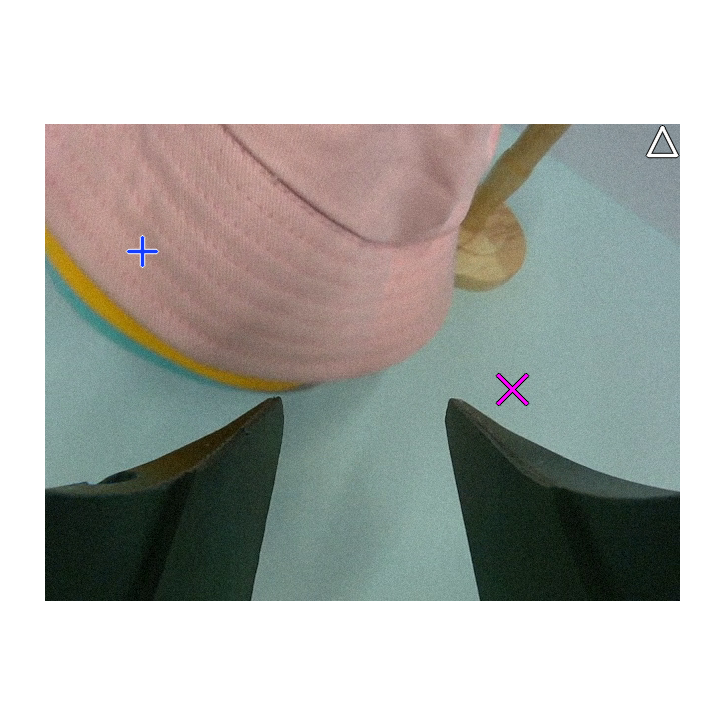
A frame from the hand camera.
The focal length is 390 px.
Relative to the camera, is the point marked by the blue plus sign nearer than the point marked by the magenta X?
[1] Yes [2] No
1
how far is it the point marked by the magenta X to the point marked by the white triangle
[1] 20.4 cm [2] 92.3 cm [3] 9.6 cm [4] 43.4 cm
4
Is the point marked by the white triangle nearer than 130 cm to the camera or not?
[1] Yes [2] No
1
